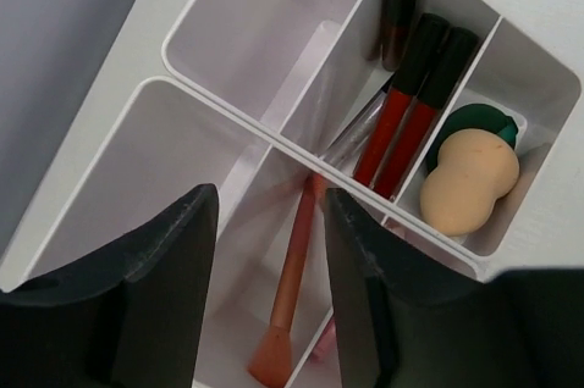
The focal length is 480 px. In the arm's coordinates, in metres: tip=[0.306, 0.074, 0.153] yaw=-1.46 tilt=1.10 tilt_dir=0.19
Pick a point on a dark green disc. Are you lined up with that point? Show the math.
Dark green disc: at (477, 120)
Spot straight below the gripper: (311, 217)
Gap right in the picture ≈ 0.087 m
Gap up in the picture ≈ 0.048 m
Picture right, in the arm's axes = (cos(yaw), sin(yaw)) = (cos(-1.46), sin(-1.46)) = (0.111, -0.994)
Picture up, in the arm's axes = (-sin(yaw), cos(yaw)) = (0.994, 0.111)
Move = gap right * picture right + gap up * picture up = 0.087 * (0.111, -0.994) + 0.048 * (0.994, 0.111) = (0.057, -0.081) m
New position = tip + move = (0.306, 0.074) + (0.057, -0.081) = (0.363, -0.007) m
Distance to move = sqrt(0.057^2 + (-0.081)^2) = 0.099 m
Lined up (within 0.02 m)? 0.099 >= 0.02, so no
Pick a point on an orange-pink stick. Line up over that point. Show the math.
Orange-pink stick: at (291, 281)
Spot straight below the gripper: (311, 217)
Gap right in the picture ≈ -0.008 m
Gap up in the picture ≈ -0.033 m
Picture right, in the arm's axes = (cos(yaw), sin(yaw)) = (cos(-1.46), sin(-1.46)) = (0.111, -0.994)
Picture up, in the arm's axes = (-sin(yaw), cos(yaw)) = (0.994, 0.111)
Move = gap right * picture right + gap up * picture up = -0.008 * (0.111, -0.994) + (-0.033) * (0.994, 0.111) = (-0.034, 0.004) m
New position = tip + move = (0.306, 0.074) + (-0.034, 0.004) = (0.272, 0.078) m
Distance to move = sqrt((-0.034)^2 + 0.004^2) = 0.034 m
Already lined up (within 0.02 m)? 0.034 >= 0.02, so no
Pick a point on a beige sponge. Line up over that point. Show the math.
Beige sponge: at (467, 181)
Spot straight below the gripper: (311, 217)
Gap right in the picture ≈ 0.075 m
Gap up in the picture ≈ 0.013 m
Picture right, in the arm's axes = (cos(yaw), sin(yaw)) = (cos(-1.46), sin(-1.46)) = (0.111, -0.994)
Picture up, in the arm's axes = (-sin(yaw), cos(yaw)) = (0.994, 0.111)
Move = gap right * picture right + gap up * picture up = 0.075 * (0.111, -0.994) + 0.013 * (0.994, 0.111) = (0.021, -0.073) m
New position = tip + move = (0.306, 0.074) + (0.021, -0.073) = (0.327, 0.001) m
Distance to move = sqrt(0.021^2 + (-0.073)^2) = 0.076 m
Already lined up (within 0.02 m)? 0.076 >= 0.02, so no
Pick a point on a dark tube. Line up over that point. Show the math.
Dark tube: at (397, 12)
Spot straight below the gripper: (311, 217)
Gap right in the picture ≈ 0.046 m
Gap up in the picture ≈ 0.087 m
Picture right, in the arm's axes = (cos(yaw), sin(yaw)) = (cos(-1.46), sin(-1.46)) = (0.111, -0.994)
Picture up, in the arm's axes = (-sin(yaw), cos(yaw)) = (0.994, 0.111)
Move = gap right * picture right + gap up * picture up = 0.046 * (0.111, -0.994) + 0.087 * (0.994, 0.111) = (0.092, -0.036) m
New position = tip + move = (0.306, 0.074) + (0.092, -0.036) = (0.398, 0.038) m
Distance to move = sqrt(0.092^2 + (-0.036)^2) = 0.099 m
Already lined up (within 0.02 m)? 0.099 >= 0.02, so no
